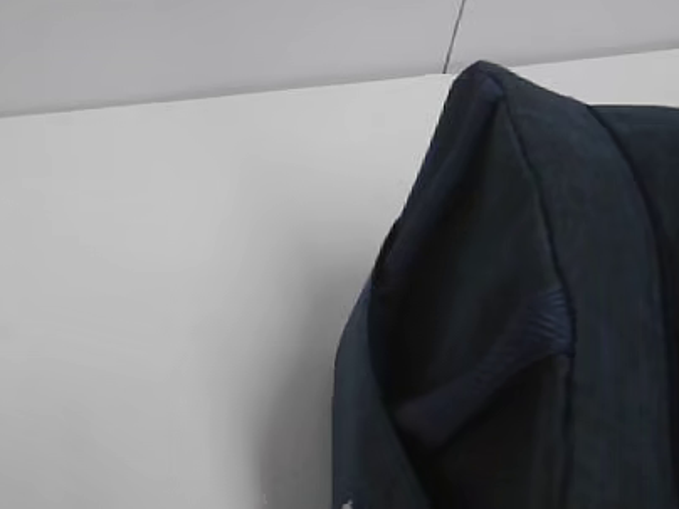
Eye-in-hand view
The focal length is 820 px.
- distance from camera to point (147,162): 0.45 meters
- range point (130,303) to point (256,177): 0.11 meters
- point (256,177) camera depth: 0.45 meters
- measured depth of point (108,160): 0.44 meters
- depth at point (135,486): 0.33 meters
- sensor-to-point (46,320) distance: 0.37 meters
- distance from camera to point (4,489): 0.32 meters
